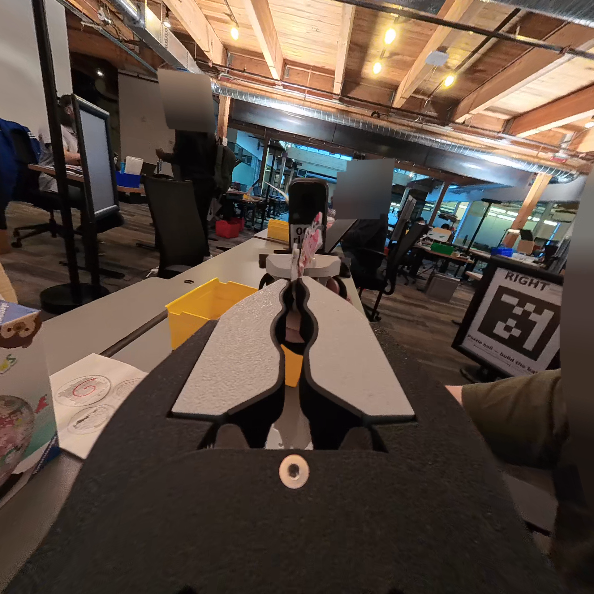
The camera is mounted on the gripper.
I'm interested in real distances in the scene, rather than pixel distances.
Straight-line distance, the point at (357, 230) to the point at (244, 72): 478 centimetres.
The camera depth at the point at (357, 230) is 208 centimetres.
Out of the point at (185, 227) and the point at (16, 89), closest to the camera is the point at (185, 227).
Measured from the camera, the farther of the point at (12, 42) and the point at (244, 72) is the point at (244, 72).
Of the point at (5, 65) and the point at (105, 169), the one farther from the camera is the point at (5, 65).
